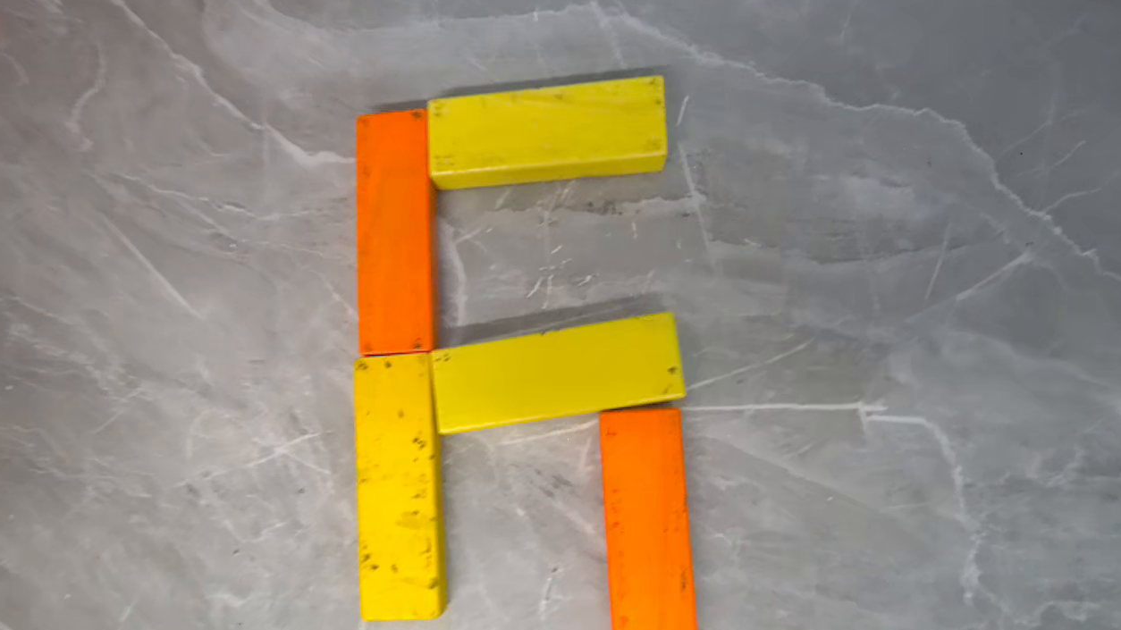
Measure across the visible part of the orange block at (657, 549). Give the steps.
Real size ≈ 2.9 cm
Edges: (607, 553), (690, 547)
Size in the image = sqrt((690 - 607)^2 + (553 - 547)^2) = 83 px
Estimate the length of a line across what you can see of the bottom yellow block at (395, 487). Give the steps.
Real size ≈ 3.1 cm
Edges: (357, 489), (440, 485)
Size in the image = sqrt((440 - 357)^2 + (489 - 485)^2) = 83 px
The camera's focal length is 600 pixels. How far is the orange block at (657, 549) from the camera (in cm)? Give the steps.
Depth = focal length * real size / size in the image = 600 * 2.9 / 83 = 21.0 cm
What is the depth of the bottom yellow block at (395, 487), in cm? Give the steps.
Depth = focal length * real size / size in the image = 600 * 3.1 / 83 = 22.4 cm
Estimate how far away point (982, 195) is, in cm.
22.0
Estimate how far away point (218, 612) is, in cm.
24.2
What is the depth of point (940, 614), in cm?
21.0
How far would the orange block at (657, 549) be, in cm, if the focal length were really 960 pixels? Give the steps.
Depth = focal length * real size / size in the image = 960 * 2.9 / 83 = 33.5 cm
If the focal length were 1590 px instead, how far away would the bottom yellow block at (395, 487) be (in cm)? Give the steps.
Depth = focal length * real size / size in the image = 1590 * 3.1 / 83 = 59.4 cm
